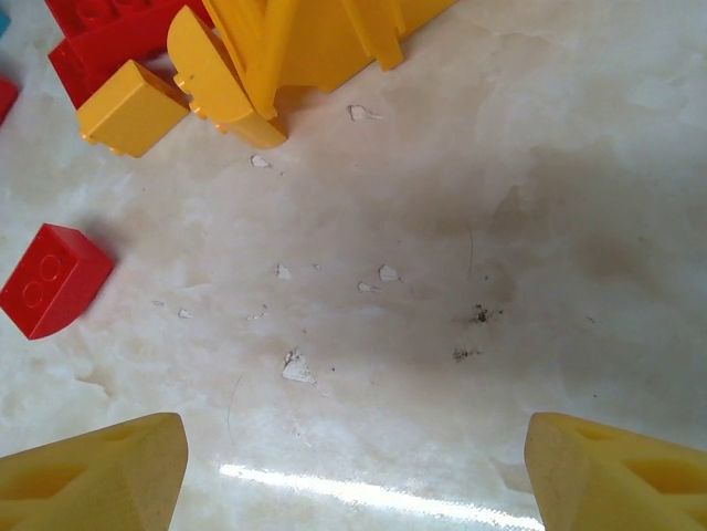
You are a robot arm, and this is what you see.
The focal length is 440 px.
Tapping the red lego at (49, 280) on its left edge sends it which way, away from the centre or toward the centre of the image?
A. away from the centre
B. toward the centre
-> B.
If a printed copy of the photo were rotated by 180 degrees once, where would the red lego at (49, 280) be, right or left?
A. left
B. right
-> B.
